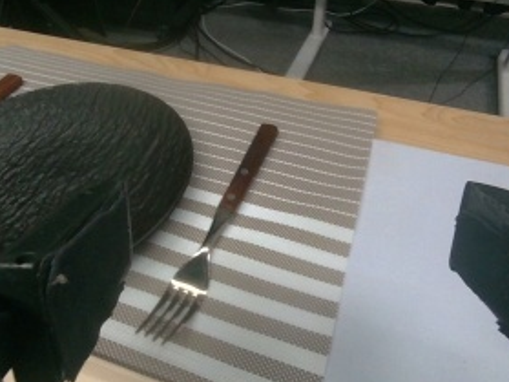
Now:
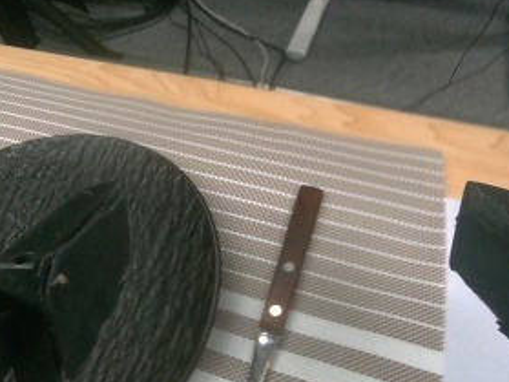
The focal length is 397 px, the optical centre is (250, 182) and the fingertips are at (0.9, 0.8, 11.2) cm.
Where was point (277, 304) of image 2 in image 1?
[232, 193]
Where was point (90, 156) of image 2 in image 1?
[101, 98]
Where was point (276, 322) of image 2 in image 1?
[230, 205]
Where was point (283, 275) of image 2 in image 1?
[240, 177]
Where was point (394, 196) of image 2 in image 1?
[334, 136]
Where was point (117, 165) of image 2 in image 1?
[122, 105]
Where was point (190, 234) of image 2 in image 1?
[172, 146]
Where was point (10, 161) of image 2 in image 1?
[40, 100]
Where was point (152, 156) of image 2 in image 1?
[148, 98]
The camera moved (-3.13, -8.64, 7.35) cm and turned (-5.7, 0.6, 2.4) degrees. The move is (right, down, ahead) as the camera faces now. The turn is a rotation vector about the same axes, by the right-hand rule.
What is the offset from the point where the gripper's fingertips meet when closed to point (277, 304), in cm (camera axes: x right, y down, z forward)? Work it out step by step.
Match in image 1: (232, 193)
Lens distortion: small
Without the rotation = (232, 193) rotated by (5.7, -0.6, -2.4) degrees = (227, 154)
Parallax in y = 154 - 304 = -150 px
Pixels from centre = 154 - 182 = -28 px
Depth = (focal length * move down - pixels from centre * move ahead) / parallax = (397 * (-8.64) - (-28) * 7.35) / (-150) = (-3430.08 - (-205.8)) / (-150) = -3224.28 / (-150) = 21.5 cm
Right of the camera = (x - centre x) * depth / focal length = (277 - 250) * 21.5 / 397 = 1.5 cm
Down from the camera = (y - centre y) * depth / focal length = (304 - 182) * 21.5 / 397 = 6.6 cm
Offset = (right, down, depth) - fingertips = (1.5, 6.6, 21.5) - (0.9, 0.8, 11.2) = (0.6, 5.8, 10.3) cm
Between the fingers? no
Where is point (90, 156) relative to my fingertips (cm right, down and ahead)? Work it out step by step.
Match in image 1: (101, 98)
Lens distortion: small
Without the rotation = (101, 98) rotated by (5.7, -0.6, -2.4) degrees = (88, 62)
Parallax in y = 62 - 156 = -94 px
Pixels from centre = 62 - 182 = -120 px
Depth = (focal length * move down - pixels from centre * move ahead) / parallax = (397 * (-8.64) - (-120) * 7.35) / (-94) = (-3430.08 - (-882)) / (-94) = -2548.08 / (-94) = 27.1 cm
Right of the camera = (x - centre x) * depth / focal length = (90 - 250) * 27.1 / 397 = -10.9 cm
Down from the camera = (y - centre y) * depth / focal length = (156 - 182) * 27.1 / 397 = -1.8 cm
Offset = (right, down, depth) - fingertips = (-10.9, -1.8, 27.1) - (0.9, 0.8, 11.2) = (-11.8, -2.6, 15.9) cm
Between the fingers? no
